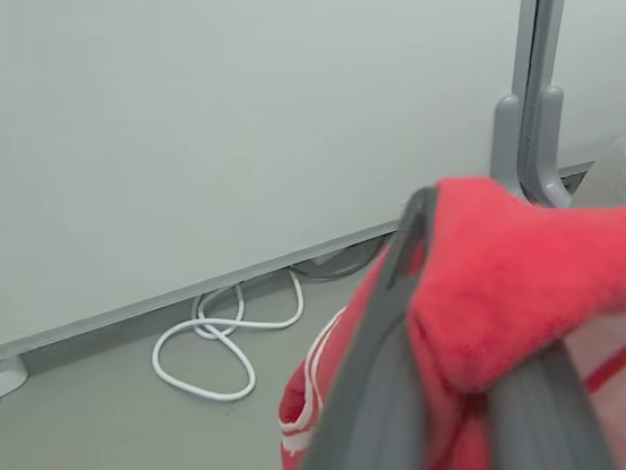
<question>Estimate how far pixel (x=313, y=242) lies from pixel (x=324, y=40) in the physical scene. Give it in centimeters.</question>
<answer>~28.6cm</answer>
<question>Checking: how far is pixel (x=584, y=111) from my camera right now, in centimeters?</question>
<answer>Somewhere near 79.0cm.</answer>
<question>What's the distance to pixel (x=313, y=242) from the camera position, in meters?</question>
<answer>0.789m, roughly.</answer>
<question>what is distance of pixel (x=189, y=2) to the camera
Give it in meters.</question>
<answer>Somewhere near 0.559m.</answer>
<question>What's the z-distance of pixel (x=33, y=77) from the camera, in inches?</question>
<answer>Roughly 22.4in from the viewpoint.</answer>
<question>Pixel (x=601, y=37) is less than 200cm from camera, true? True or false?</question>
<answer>true</answer>
